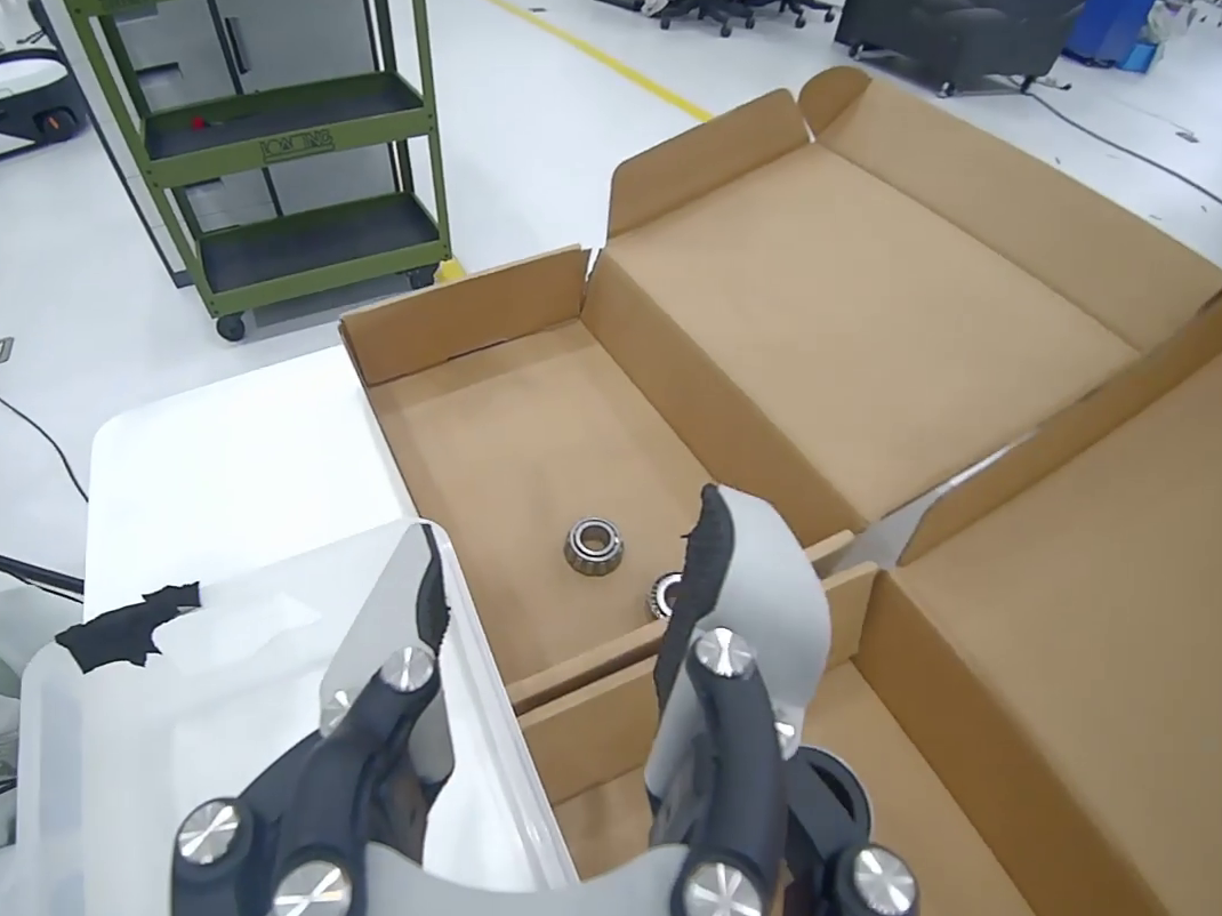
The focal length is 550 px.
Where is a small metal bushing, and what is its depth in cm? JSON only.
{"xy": [593, 545], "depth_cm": 36.2}
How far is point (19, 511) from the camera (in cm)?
114.4
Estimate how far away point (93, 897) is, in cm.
26.1
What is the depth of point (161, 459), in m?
0.43
